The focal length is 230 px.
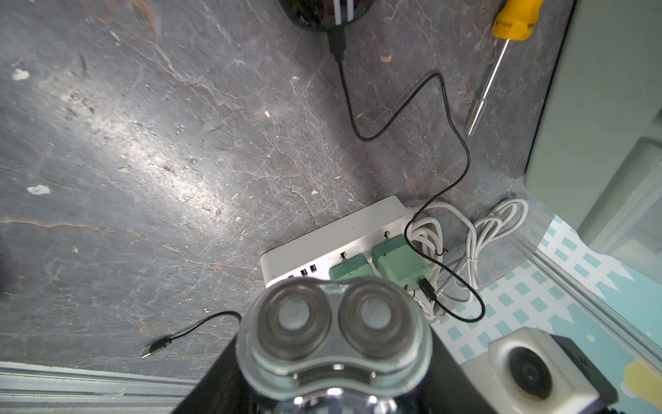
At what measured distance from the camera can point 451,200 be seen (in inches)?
12.19

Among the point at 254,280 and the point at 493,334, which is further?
the point at 493,334

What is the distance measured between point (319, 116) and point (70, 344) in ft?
0.91

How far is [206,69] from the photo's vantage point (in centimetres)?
12.6

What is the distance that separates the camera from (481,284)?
63.7cm

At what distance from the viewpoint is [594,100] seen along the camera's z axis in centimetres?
20.7

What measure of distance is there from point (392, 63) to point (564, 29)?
0.18 m

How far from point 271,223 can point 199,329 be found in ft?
0.51

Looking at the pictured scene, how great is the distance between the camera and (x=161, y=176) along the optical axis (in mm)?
149

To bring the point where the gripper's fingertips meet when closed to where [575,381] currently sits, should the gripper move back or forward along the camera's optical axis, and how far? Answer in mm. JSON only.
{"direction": "forward", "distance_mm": 19}

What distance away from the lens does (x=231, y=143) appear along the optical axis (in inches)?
6.08

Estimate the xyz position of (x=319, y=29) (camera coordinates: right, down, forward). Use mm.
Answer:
(-7, -78, 112)

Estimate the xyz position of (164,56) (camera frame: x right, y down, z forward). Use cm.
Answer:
(-8.6, -6.8, 11.7)

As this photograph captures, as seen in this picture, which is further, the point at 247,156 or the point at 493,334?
the point at 493,334

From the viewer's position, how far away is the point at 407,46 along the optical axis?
162 mm

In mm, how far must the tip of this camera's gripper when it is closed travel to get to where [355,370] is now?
43

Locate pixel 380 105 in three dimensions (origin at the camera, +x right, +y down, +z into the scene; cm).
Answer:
(3.6, -7.0, 18.1)

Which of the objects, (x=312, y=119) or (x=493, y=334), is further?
(x=493, y=334)

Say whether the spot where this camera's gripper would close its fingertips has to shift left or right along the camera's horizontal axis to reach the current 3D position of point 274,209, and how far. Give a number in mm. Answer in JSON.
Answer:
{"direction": "left", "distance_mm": 51}

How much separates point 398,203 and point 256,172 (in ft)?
0.48

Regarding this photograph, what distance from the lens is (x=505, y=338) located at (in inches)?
5.23

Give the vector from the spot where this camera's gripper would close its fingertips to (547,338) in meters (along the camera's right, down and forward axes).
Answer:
(0.119, 0.022, 0.034)

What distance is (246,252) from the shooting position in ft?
0.71

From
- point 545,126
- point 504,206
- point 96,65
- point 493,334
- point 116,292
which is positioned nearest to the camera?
point 96,65

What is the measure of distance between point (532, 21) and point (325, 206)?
19.9 cm

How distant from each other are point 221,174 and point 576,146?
0.35 m

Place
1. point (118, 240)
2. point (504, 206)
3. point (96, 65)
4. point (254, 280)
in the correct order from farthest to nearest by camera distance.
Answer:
point (504, 206) → point (254, 280) → point (118, 240) → point (96, 65)
